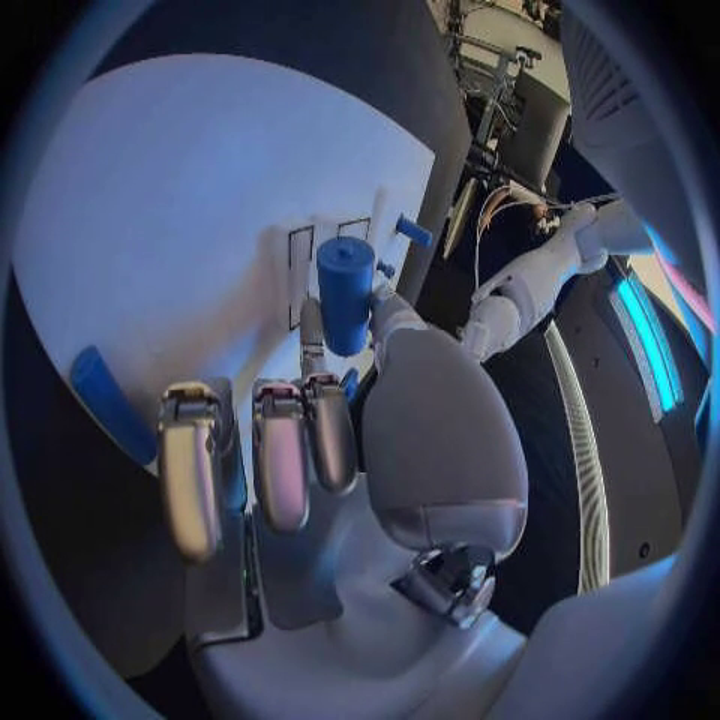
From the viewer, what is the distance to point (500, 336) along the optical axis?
303 millimetres

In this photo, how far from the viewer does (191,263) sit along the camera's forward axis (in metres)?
0.066

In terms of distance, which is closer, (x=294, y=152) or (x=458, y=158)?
(x=294, y=152)

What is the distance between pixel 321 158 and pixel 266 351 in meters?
0.109

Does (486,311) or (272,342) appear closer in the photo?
(272,342)

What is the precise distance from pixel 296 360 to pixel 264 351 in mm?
44

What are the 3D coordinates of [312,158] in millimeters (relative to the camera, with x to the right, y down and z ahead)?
(-25, -91, 92)

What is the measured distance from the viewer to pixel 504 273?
0.314 metres

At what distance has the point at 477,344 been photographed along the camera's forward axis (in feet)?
1.012

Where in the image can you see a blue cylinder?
(345, 290)

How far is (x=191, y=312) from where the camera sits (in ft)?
0.247

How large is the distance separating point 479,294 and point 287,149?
37.2 cm

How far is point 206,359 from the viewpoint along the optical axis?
9.3cm

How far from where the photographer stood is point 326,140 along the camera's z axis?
0.302ft

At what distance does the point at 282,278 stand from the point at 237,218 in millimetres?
45

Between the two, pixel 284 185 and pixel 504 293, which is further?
pixel 504 293

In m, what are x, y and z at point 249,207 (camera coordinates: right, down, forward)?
(-0.051, -0.058, 0.079)

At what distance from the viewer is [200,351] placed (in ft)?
0.287
